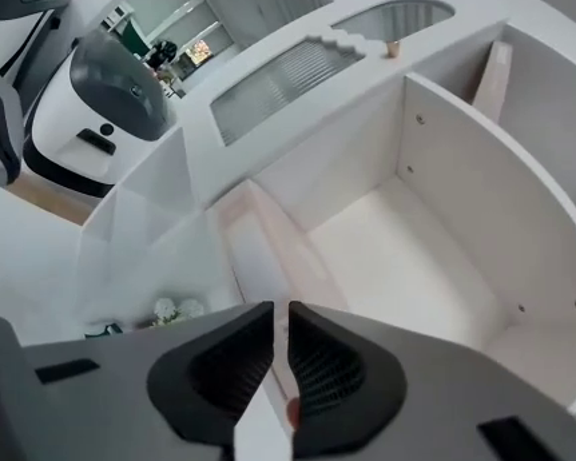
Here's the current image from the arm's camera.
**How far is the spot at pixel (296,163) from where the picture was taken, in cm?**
24.5 cm.

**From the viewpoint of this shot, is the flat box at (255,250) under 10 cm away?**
No.

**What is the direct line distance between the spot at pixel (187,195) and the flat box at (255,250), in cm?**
44.3 cm.

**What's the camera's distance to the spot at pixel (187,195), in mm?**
531 mm.

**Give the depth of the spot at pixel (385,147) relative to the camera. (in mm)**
293 mm.

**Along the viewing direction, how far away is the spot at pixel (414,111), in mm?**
215 mm.

